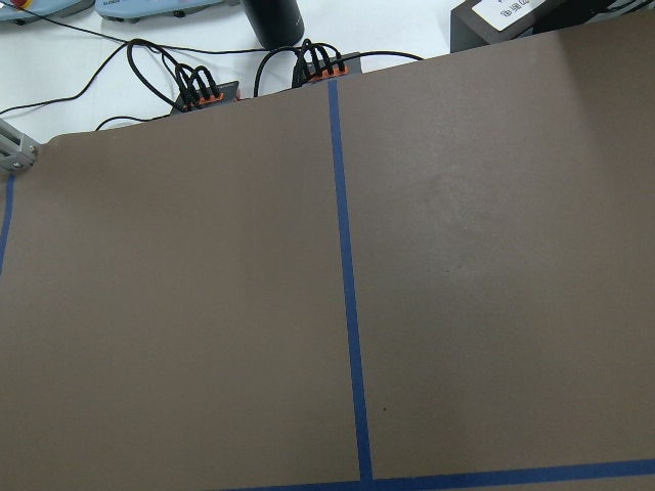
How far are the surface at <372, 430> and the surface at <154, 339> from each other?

Roughly 227 mm in a straight line.

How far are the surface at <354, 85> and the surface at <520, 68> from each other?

Roughly 168 mm in a straight line.

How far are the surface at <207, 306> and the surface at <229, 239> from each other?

Roughly 70 mm in a straight line.

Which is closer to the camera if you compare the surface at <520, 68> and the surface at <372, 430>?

The surface at <372, 430> is closest.

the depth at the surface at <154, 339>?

It's roughly 461 mm from the lens.

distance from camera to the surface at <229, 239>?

480 mm, roughly.

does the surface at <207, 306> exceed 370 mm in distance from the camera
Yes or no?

Yes

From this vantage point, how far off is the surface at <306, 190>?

It's roughly 479 mm from the lens.

